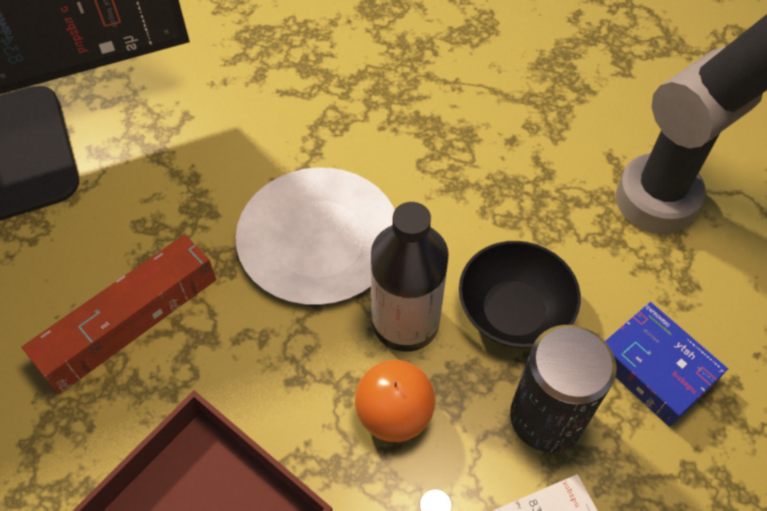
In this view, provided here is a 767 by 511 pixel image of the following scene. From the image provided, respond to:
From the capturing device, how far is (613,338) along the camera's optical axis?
73.2 cm

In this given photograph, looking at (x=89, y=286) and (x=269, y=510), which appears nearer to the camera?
(x=269, y=510)

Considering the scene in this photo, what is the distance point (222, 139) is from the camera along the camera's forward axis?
89.2 cm

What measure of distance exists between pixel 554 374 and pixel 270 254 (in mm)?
322

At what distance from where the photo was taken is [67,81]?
0.937 m

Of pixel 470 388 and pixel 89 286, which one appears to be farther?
pixel 89 286

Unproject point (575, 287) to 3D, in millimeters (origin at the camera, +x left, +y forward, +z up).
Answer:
(-179, 756, -29)

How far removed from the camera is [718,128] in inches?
27.18

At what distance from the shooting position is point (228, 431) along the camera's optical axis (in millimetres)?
701

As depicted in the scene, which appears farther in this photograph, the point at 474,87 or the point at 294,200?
the point at 474,87

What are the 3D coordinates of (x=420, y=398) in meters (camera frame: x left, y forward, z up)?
(-0.031, 0.672, -0.119)

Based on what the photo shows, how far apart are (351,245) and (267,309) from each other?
107mm

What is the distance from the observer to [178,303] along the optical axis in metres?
0.776

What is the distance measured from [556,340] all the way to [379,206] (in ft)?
0.885

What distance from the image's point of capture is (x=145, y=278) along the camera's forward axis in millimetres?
752

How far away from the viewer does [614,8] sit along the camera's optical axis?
1005 mm

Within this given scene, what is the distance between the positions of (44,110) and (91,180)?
4.41 inches
